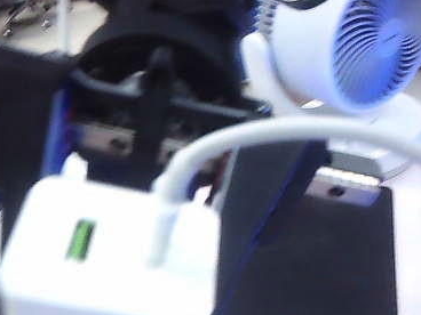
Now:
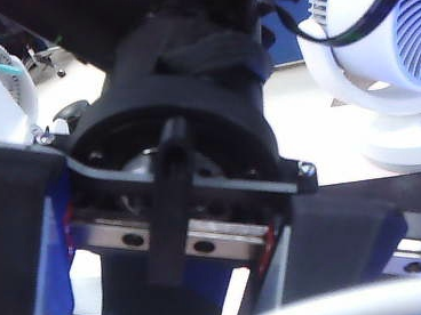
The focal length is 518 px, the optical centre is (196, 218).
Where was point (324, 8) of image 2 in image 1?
[270, 24]
